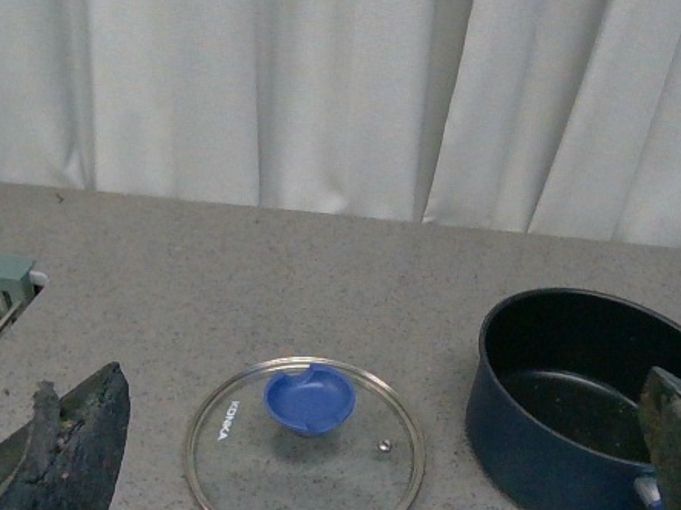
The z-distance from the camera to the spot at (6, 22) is 0.643 m.
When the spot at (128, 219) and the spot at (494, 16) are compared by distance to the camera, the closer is the spot at (494, 16).
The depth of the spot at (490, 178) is 0.707 m.
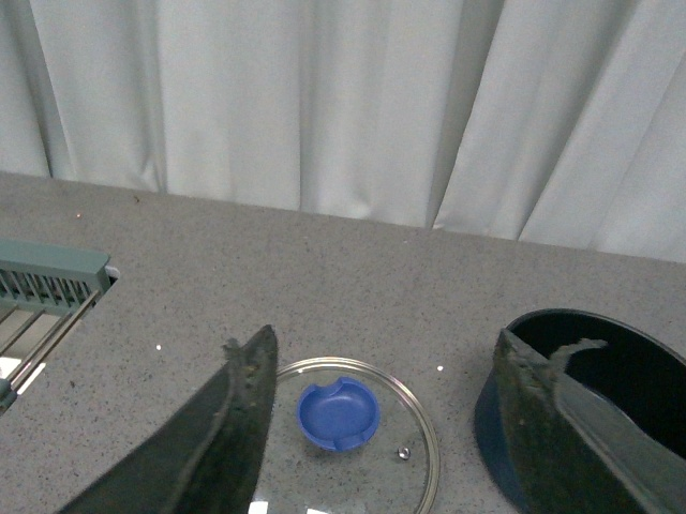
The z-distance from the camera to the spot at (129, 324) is 0.438 m.
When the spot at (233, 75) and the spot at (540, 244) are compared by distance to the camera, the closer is the spot at (233, 75).
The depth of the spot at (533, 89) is 0.499 m.
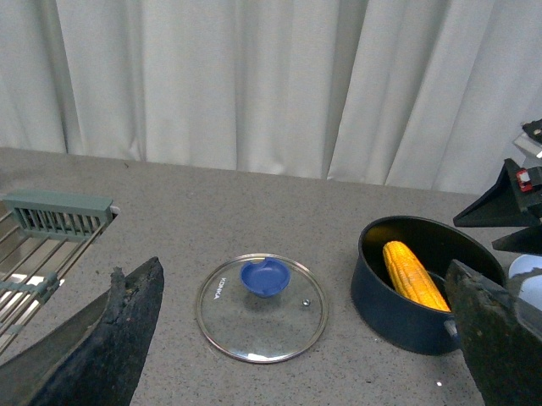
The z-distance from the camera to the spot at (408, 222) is 0.479 m.
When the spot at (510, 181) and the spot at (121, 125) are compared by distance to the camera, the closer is the spot at (510, 181).
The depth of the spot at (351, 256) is 0.534 m.
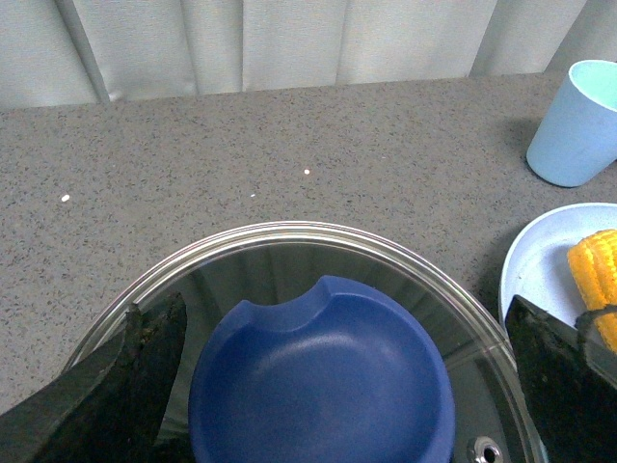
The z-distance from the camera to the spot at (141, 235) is 0.271 m.
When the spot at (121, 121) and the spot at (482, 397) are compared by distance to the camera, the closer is the spot at (482, 397).
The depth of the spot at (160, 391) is 0.087 m.
